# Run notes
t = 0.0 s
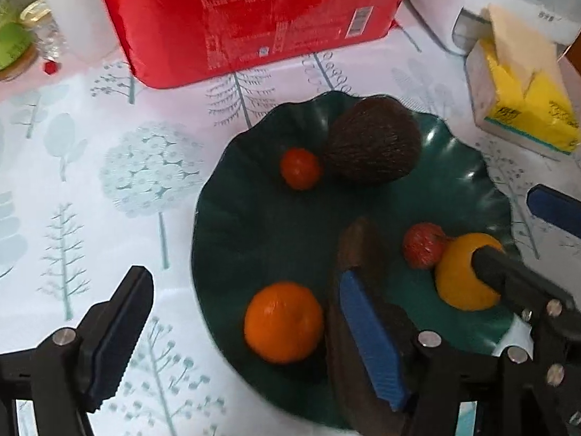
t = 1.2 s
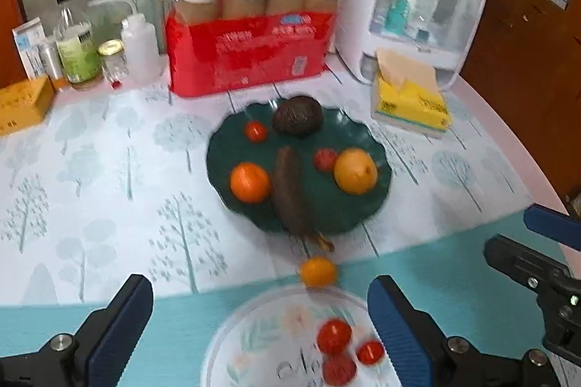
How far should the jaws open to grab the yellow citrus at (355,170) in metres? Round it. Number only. 0.06
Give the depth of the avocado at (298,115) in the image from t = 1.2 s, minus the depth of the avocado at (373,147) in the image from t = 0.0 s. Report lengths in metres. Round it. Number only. 0.21
